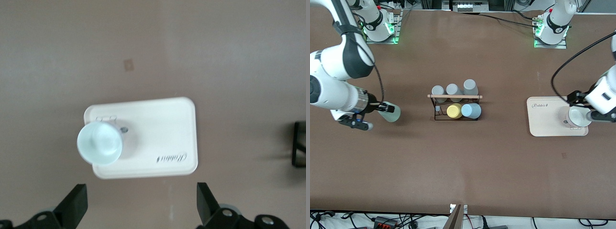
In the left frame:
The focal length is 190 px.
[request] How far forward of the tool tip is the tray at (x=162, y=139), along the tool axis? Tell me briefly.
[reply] 35.4 cm forward.
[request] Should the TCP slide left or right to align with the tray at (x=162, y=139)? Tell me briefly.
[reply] Hmm, right.
